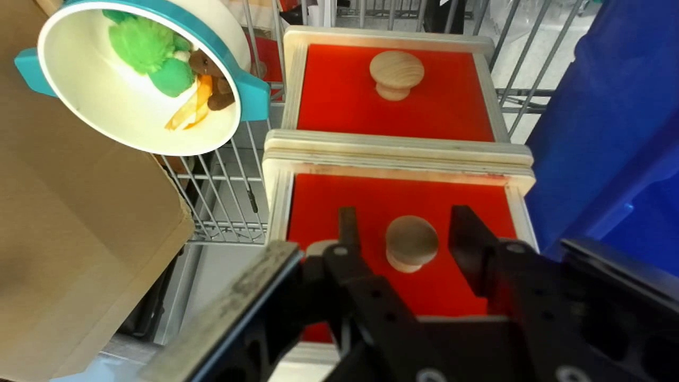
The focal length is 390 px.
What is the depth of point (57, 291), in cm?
34.7
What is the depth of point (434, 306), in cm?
17.2
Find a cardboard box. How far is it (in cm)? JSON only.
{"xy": [97, 224], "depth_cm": 36.1}
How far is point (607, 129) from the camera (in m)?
0.218
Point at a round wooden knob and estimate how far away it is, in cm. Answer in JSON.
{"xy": [397, 69], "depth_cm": 23.2}
